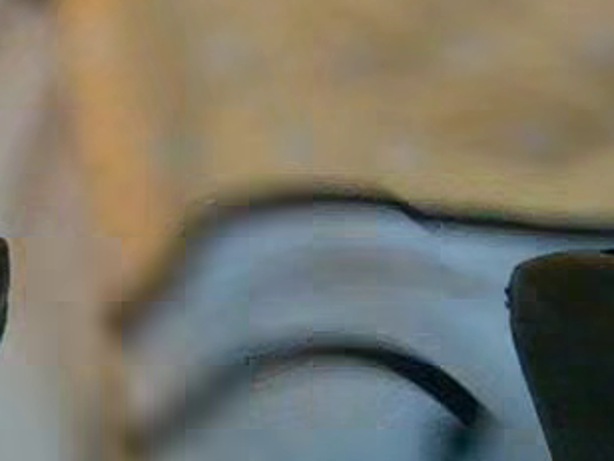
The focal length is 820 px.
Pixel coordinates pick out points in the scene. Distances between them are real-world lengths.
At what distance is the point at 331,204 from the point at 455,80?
0.129ft

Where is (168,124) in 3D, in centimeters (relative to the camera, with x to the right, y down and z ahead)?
(-2.9, -2.2, 16.4)

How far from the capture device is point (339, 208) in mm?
173

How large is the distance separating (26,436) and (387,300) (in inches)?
3.17

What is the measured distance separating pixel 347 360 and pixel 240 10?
3.02 inches

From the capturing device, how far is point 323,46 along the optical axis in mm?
174

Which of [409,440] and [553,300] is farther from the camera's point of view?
[409,440]

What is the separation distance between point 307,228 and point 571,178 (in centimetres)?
6.4

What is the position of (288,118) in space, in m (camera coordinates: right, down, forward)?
(-0.004, -0.023, 0.171)

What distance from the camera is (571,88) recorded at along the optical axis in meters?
0.190

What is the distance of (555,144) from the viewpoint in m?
0.190

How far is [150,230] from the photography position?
0.160 meters

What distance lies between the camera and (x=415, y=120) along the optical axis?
7.03 inches

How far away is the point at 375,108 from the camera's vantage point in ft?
0.578

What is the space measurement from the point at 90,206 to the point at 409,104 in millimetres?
72

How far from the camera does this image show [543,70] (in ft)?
0.616

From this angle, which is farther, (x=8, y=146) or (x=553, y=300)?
(x=8, y=146)

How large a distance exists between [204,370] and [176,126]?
0.050 meters

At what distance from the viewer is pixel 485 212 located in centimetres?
18.4

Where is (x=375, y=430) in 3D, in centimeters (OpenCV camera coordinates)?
(1.4, 4.1, 17.3)
